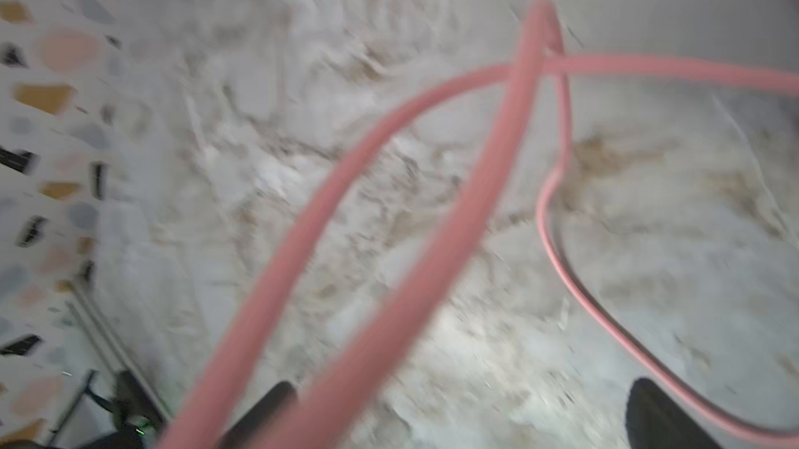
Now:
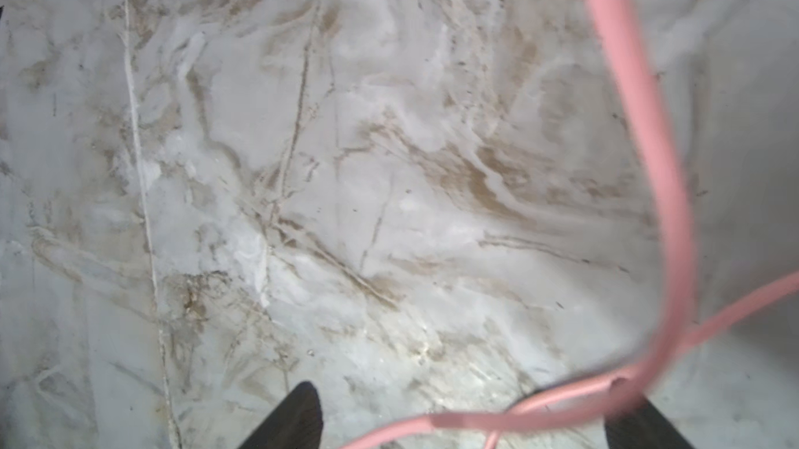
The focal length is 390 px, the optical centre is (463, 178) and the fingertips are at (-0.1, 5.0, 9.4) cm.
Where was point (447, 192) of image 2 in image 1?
[355, 82]
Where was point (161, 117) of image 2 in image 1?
[211, 117]
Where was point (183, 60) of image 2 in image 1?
[215, 78]
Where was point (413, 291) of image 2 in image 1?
[350, 144]
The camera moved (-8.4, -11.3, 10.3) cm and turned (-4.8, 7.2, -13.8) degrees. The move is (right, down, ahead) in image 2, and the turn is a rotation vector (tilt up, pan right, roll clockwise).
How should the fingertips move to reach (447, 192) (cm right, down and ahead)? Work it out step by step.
Match in image 1: (355, 82)
Lens distortion: small
With the camera's turn undone = (355, 82) rotated by (4.8, -7.2, 13.8) degrees = (329, 11)
Shift in y = 11 - 192 = -181 px
Pixels from centre = 11 - 178 = -167 px
Depth = (focal length * move down - pixels from centre * move ahead) / shift = (390 * (-11.3) - (-167) * 10.3) / (-181) = (-4407 - (-1720.1)) / (-181) = -2686.9 / (-181) = 14.8 cm
Right of the camera = (x - centre x) * depth / focal length = (447 - 463) * 14.8 / 390 = -0.6 cm
Down from the camera = (y - centre y) * depth / focal length = (192 - 178) * 14.8 / 390 = 0.5 cm
From the fingertips = (right, down, depth) - fingertips = (-0.6, 0.5, 14.8) - (-0.1, 5.0, 9.4) = (-0.5, -4.5, 5.4) cm
Would the fingertips close on that exact spot? no
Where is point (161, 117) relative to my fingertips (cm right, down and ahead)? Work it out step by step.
Match in image 1: (211, 117)
Lens distortion: small
With the camera's turn undone = (211, 117) rotated by (4.8, -7.2, 13.8) degrees = (157, 3)
Shift in y = 3 - 117 = -114 px
Pixels from centre = 3 - 178 = -175 px
Depth = (focal length * move down - pixels from centre * move ahead) / shift = (390 * (-11.3) - (-175) * 10.3) / (-114) = (-4407 - (-1802.5)) / (-114) = -2604.5 / (-114) = 22.8 cm
Right of the camera ≈ -17.6 cm
Down from the camera ≈ -3.4 cm
From the fingertips = (right, down, depth) - fingertips = (-17.6, -3.4, 22.8) - (-0.1, 5.0, 9.4) = (-17.5, -8.4, 13.4) cm
Would the fingertips close on that exact spot? no
